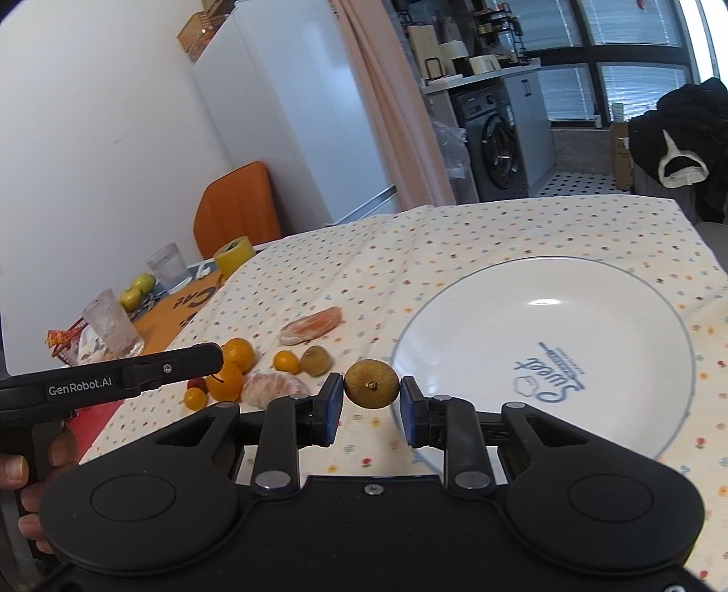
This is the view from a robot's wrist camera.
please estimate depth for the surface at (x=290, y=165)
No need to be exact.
104 cm
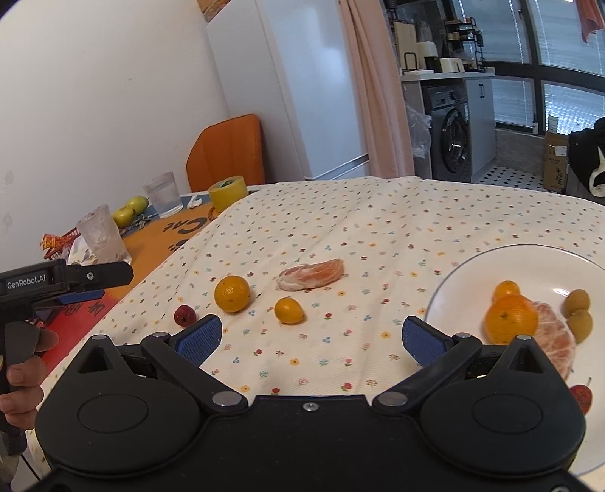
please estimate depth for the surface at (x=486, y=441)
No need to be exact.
4 cm
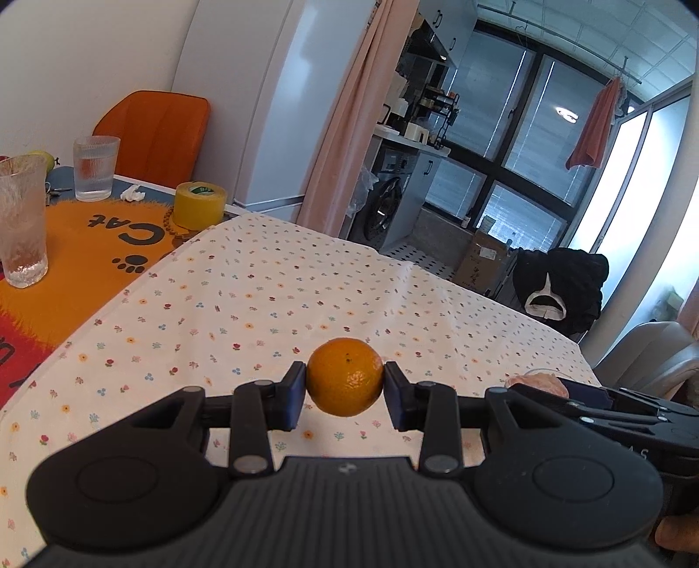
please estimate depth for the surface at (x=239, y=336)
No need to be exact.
29 cm
